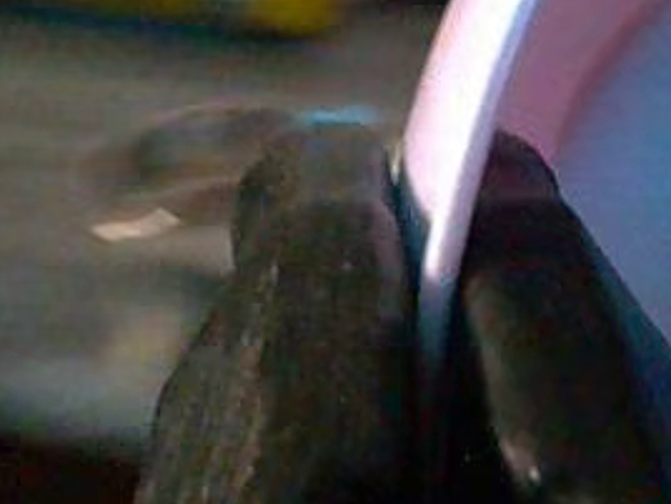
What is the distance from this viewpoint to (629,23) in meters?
0.118

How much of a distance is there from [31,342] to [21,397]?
1.7 cm

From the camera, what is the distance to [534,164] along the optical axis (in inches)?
3.13

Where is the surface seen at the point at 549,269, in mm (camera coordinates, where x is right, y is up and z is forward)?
(14, -1, 68)

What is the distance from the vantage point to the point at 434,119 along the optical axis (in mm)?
76

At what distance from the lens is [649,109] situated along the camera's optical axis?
12.2 centimetres

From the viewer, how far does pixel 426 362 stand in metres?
0.070

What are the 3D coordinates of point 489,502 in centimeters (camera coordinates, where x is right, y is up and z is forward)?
(0.9, -1.5, 6.4)

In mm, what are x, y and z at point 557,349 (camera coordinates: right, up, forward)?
(13, -6, 64)

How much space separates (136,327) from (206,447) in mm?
270

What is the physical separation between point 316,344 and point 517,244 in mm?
17

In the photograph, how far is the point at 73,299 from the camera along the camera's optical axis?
33.5cm

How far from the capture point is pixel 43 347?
31.0 cm

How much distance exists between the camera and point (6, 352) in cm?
30.9

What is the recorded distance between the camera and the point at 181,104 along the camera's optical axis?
1.661 feet
